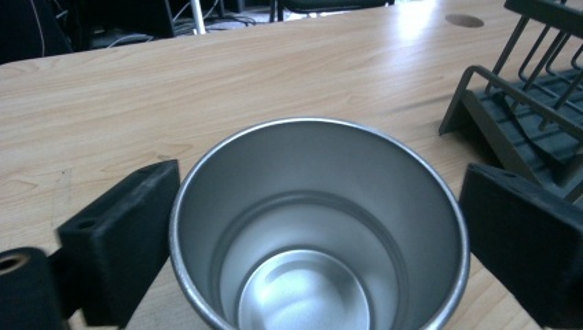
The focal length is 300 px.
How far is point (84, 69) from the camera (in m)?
0.30
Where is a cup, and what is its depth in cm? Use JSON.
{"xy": [319, 227], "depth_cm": 11.6}
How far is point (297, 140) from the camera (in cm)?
9.9
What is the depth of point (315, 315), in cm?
10.7
